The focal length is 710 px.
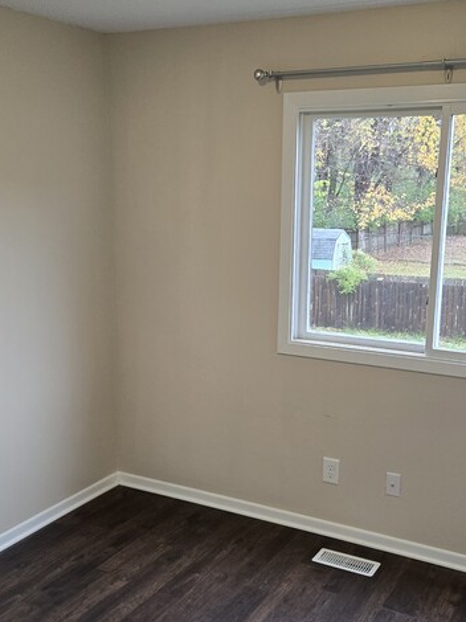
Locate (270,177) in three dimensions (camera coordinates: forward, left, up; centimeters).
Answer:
(348, -18, 64)

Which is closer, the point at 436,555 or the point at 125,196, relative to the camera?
the point at 436,555

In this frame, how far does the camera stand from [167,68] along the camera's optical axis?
12.1ft

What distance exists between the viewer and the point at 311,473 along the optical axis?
11.8 feet

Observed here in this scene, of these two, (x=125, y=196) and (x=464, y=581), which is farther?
(x=125, y=196)

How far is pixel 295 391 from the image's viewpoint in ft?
11.7

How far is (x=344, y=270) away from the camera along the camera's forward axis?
3461 mm

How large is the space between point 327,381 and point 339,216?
80 centimetres

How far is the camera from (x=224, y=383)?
3.79 meters

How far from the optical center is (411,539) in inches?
133

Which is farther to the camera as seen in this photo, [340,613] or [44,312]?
[44,312]

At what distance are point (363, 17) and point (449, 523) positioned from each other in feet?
7.59

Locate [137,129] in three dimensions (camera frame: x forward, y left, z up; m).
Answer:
(3.83, 0.51, 0.96)

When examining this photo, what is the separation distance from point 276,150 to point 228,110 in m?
0.33

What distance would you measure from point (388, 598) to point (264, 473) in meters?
0.95

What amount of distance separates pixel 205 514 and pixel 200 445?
1.21ft

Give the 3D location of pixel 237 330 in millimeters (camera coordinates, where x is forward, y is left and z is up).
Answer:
(3694, -24, -102)

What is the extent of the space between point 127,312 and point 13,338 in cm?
76

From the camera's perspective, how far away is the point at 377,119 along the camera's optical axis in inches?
129

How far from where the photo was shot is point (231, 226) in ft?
11.9

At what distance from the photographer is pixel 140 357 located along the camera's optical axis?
4.03 m
